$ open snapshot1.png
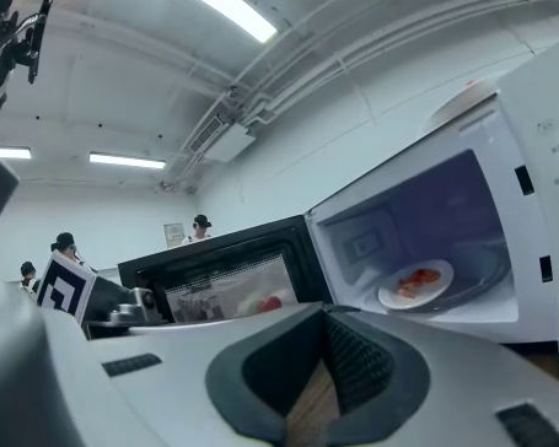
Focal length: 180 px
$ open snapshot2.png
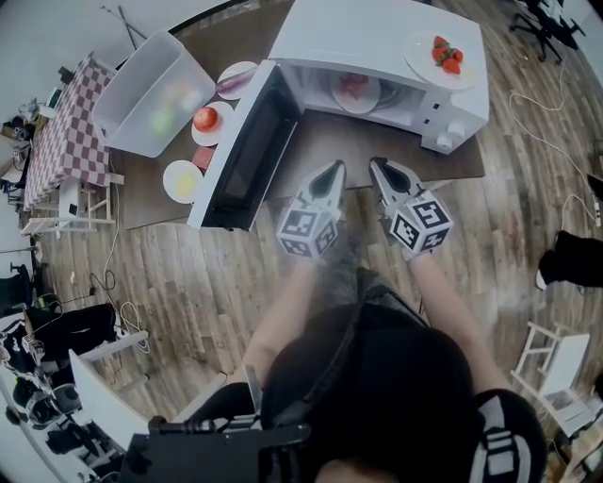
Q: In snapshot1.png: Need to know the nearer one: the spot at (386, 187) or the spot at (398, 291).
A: The spot at (386, 187).
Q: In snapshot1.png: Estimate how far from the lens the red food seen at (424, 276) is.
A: Approximately 23.9 centimeters.
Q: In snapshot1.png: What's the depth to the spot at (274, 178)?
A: Approximately 294.2 centimeters.
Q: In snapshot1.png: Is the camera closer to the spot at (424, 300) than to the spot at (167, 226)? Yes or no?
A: Yes.
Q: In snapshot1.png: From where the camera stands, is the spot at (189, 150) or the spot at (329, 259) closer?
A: The spot at (329, 259).
